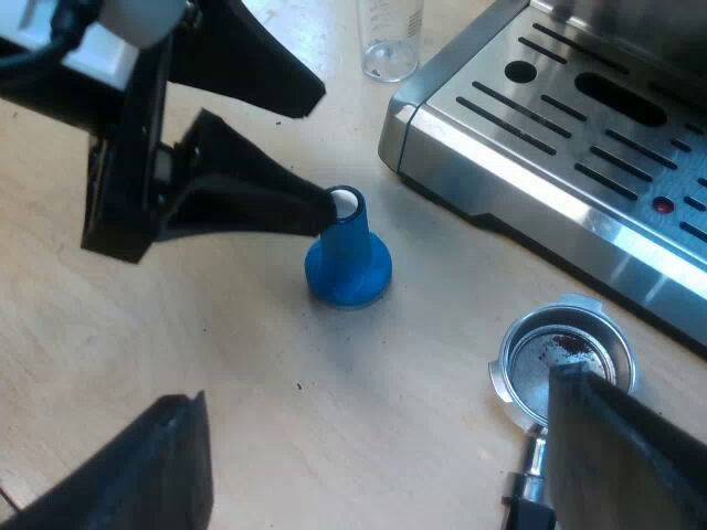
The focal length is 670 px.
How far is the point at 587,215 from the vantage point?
350 mm

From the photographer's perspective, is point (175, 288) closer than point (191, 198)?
No

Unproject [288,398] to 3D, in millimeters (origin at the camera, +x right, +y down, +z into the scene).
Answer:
(-40, 65, 361)

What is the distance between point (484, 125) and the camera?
0.378 m

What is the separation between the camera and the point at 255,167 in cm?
25.3

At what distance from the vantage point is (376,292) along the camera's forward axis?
0.378 metres

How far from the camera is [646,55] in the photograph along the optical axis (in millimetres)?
399

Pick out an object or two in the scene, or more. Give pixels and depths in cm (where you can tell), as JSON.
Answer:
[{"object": "tamper", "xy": [348, 260], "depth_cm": 36.2}, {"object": "metal holder", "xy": [569, 357]}, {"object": "measuring glass", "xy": [390, 42]}]

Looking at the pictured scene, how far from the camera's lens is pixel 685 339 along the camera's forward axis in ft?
1.213

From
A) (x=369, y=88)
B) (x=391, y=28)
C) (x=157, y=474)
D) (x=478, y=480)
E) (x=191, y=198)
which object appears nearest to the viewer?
(x=157, y=474)

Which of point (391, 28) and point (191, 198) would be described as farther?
point (391, 28)

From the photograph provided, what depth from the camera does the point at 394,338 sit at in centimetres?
37.7

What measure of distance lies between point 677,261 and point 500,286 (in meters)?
0.095

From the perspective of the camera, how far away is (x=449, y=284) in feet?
1.289

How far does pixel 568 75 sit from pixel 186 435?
358 mm

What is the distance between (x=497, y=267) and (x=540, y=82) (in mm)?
110

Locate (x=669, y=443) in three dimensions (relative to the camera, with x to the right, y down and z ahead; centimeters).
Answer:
(3.7, 2.0, 8.3)
